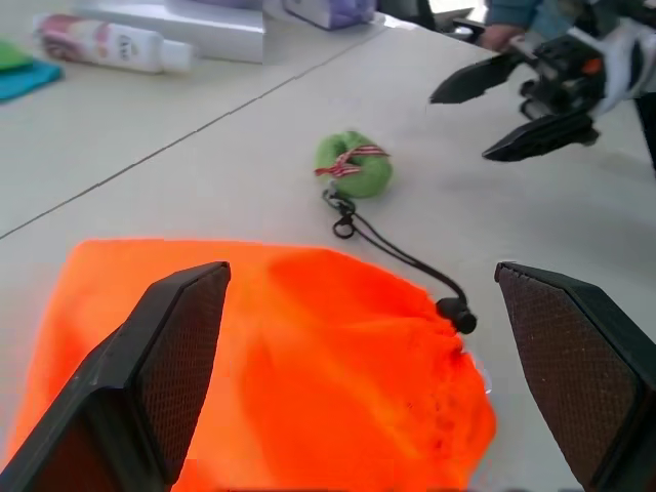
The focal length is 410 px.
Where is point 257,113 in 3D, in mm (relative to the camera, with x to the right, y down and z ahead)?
(-64, -122, 363)

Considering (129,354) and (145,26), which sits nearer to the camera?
(129,354)

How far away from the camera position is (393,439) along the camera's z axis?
15.4cm

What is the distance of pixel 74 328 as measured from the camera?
0.17 meters

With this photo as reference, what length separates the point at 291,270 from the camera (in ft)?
0.63

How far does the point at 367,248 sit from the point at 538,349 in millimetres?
173

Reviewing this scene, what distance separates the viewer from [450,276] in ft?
0.81

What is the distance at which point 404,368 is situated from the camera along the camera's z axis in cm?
16.8

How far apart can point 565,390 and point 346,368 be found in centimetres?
10.0

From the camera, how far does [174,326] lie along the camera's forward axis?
0.07 metres

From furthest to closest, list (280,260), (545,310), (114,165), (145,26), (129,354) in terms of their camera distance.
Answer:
(145,26), (114,165), (280,260), (545,310), (129,354)

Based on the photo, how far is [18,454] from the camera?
0.170 feet

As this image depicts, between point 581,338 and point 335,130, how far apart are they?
1.031 ft

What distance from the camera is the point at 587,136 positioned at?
0.974 ft

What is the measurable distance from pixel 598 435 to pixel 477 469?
0.12 metres

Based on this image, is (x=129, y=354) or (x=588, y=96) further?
(x=588, y=96)

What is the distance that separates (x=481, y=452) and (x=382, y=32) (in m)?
0.60

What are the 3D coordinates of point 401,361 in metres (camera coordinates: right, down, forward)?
(0.030, 0.046, 0.169)

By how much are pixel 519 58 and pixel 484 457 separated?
0.29 meters

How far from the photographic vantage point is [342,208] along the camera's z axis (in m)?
0.28

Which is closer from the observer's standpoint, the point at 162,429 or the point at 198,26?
the point at 162,429

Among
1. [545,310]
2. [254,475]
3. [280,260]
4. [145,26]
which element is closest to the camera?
[545,310]

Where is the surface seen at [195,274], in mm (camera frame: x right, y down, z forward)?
(-29, 5, 89)
